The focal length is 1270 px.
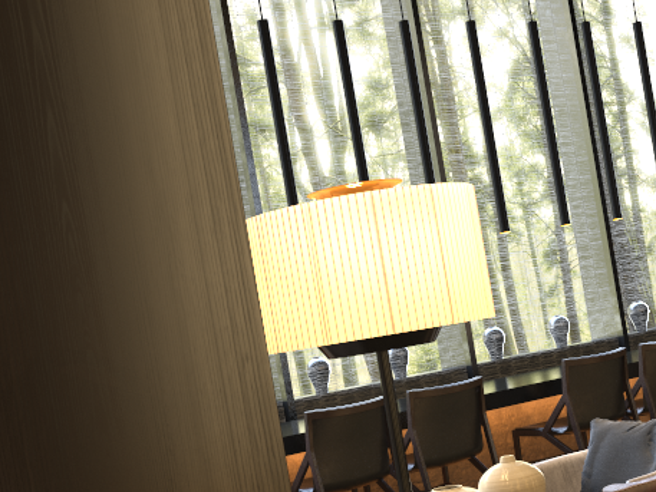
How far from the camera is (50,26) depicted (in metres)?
1.64

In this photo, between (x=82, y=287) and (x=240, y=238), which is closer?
(x=82, y=287)

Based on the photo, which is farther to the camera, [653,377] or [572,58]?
[572,58]

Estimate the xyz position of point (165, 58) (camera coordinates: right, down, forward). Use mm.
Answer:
(-215, -248, 1723)

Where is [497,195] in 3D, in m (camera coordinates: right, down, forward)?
(1.00, -0.29, 7.50)

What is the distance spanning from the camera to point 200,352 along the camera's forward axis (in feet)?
5.52

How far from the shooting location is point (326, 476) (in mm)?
5694

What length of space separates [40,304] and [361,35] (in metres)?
7.29

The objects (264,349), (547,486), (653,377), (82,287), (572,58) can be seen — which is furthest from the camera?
(572,58)

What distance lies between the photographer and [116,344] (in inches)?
63.8

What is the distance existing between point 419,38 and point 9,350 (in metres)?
7.57

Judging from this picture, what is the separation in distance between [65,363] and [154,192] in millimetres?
258

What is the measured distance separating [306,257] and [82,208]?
1.18 feet

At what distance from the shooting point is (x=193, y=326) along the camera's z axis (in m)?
1.68

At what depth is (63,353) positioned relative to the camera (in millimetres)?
1581

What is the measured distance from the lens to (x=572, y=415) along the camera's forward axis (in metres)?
6.49

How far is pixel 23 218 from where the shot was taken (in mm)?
1582

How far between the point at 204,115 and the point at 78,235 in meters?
0.25

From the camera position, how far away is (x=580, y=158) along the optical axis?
9.63 m

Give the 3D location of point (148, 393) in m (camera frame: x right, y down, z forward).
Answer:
(-0.23, 0.19, 1.63)

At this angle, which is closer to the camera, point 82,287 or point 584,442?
point 82,287

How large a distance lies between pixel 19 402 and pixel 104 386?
0.11 m

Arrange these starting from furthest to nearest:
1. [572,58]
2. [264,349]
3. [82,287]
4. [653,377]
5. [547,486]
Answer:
[572,58] > [653,377] > [547,486] > [264,349] > [82,287]
